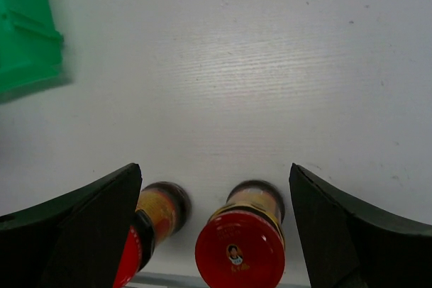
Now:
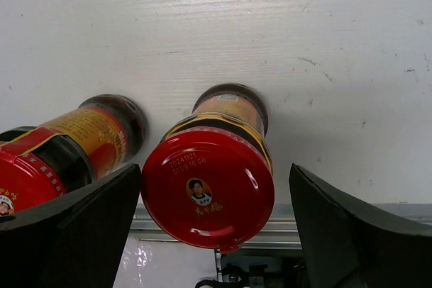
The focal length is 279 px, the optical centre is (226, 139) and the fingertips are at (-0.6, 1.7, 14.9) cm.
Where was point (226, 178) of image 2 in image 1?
[253, 245]
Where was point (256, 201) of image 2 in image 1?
[272, 264]
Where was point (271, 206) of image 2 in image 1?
[282, 269]
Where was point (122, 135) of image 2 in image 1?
[174, 213]
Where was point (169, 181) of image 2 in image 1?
[215, 246]
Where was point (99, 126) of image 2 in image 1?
[161, 205]
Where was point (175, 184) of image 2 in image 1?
[219, 248]
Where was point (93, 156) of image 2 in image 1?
[157, 226]
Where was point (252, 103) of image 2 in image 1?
[273, 196]
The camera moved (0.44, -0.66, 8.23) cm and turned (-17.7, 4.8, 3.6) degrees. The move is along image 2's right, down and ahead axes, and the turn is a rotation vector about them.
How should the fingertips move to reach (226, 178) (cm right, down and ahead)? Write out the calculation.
Match in image 1: (253, 245)
Lens distortion: small
With the camera's turn undone = (253, 245) rotated by (17.7, -4.8, -3.6) degrees = (232, 153)
Shift in y = 153 − 178 = -25 px
Pixels from centre = 153 − 139 = 14 px
Depth = (focal length × move down − pixels from centre × move ahead) ÷ shift = (279 × (-0.66) − 14 × 8.23) ÷ (-25) = (-184.14 − 115.22) ÷ (-25) = -299.36 ÷ (-25) = 12.0 cm
Right of the camera = (x − centre x) × depth ÷ focal length = (226 − 226) × 12.0 ÷ 279 = 0.0 cm
Down from the camera = (y − centre y) × depth ÷ focal length = (178 − 139) × 12.0 ÷ 279 = 1.7 cm
Offset = (right, down, depth) − fingertips = (0.0, 1.7, 12.0) − (-0.6, 1.7, 14.9) = (0.6, 0.0, -2.9) cm
Is that point where the fingertips would close? no
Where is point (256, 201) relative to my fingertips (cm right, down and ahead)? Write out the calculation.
Match in image 1: (272, 264)
Lens distortion: small
With the camera's turn undone = (272, 264) rotated by (17.7, -4.8, -3.6) degrees = (250, 168)
Shift in y = 168 − 201 = -33 px
Pixels from centre = 168 − 139 = 29 px
Depth = (focal length × move down − pixels from centre × move ahead) ÷ shift = (279 × (-0.66) − 29 × 8.23) ÷ (-33) = (-184.14 − 238.67) ÷ (-33) = -422.81 ÷ (-33) = 12.8 cm
Right of the camera = (x − centre x) × depth ÷ focal length = (256 − 226) × 12.8 ÷ 279 = 1.4 cm
Down from the camera = (y − centre y) × depth ÷ focal length = (201 − 139) × 12.8 ÷ 279 = 2.8 cm
Offset = (right, down, depth) − fingertips = (1.4, 2.8, 12.8) − (-0.6, 1.7, 14.9) = (2.0, 1.1, -2.1) cm
Is that point where the fingertips would close? maybe
